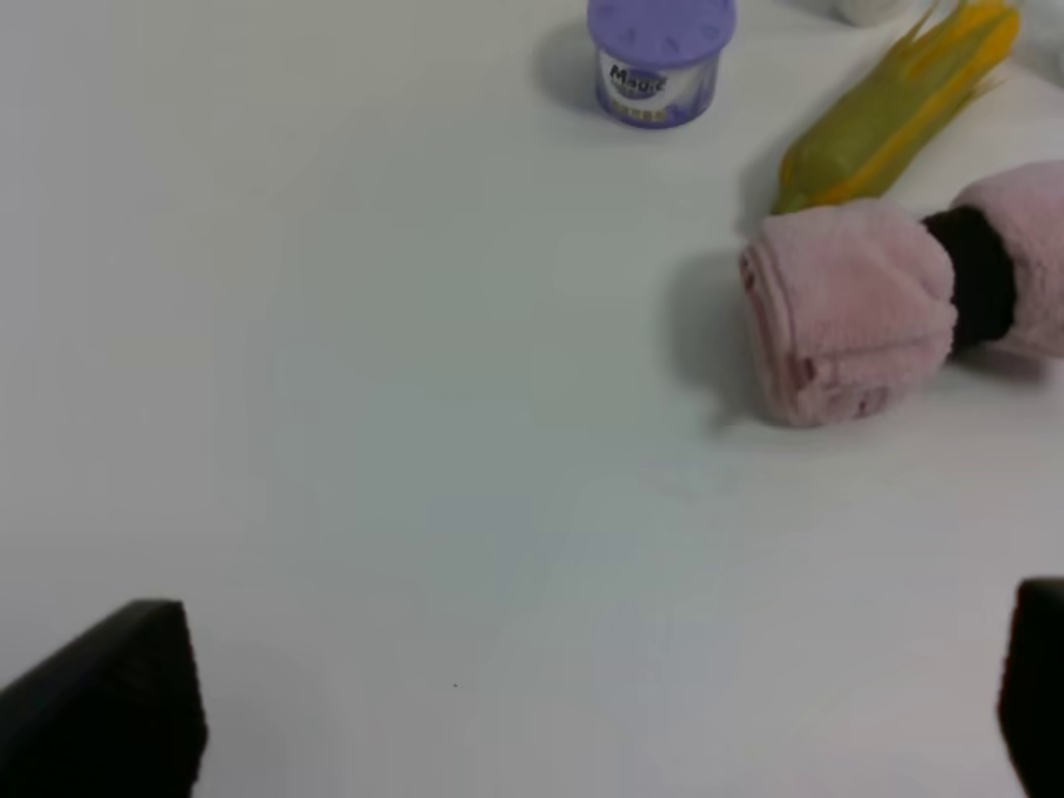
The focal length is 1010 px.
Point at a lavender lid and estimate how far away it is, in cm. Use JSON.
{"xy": [655, 34], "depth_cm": 50.5}
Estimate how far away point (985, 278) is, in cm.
41.9
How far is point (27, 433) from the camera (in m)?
0.476
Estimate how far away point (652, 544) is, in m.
0.435
